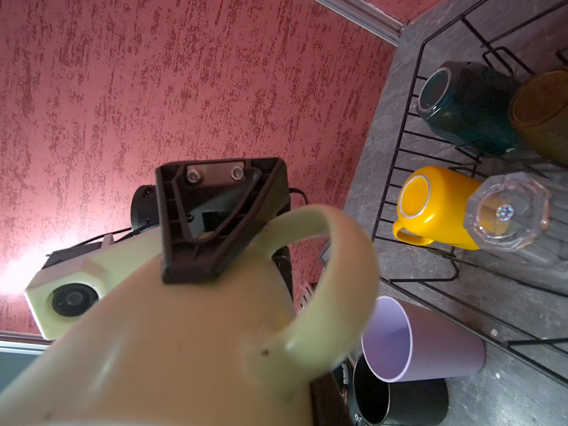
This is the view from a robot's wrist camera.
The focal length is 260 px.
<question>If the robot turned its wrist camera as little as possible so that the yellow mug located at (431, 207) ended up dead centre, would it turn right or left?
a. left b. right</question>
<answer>b.</answer>
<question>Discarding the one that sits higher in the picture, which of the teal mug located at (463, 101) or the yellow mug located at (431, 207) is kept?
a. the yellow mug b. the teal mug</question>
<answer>a.</answer>
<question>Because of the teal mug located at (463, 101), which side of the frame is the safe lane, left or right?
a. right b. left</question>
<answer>b.</answer>
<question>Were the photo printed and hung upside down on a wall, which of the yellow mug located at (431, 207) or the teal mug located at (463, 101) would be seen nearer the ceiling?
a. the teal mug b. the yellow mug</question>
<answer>b.</answer>
